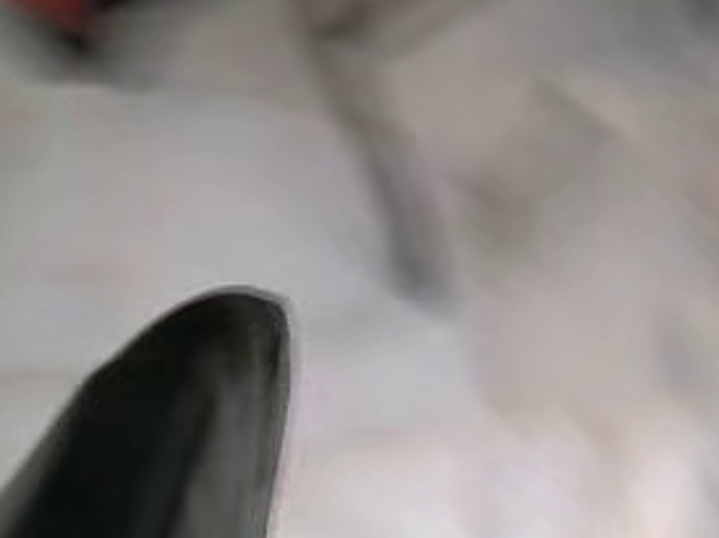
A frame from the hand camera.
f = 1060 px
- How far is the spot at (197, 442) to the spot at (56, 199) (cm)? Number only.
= 83.4
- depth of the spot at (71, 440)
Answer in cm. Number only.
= 7.0
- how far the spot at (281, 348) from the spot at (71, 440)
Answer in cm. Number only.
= 3.2
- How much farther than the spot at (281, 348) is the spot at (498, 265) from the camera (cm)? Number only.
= 84.3
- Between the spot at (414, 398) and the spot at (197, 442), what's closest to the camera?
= spot at (197, 442)
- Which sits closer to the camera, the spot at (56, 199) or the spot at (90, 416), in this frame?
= spot at (90, 416)
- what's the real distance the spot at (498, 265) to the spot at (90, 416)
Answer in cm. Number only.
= 88.2
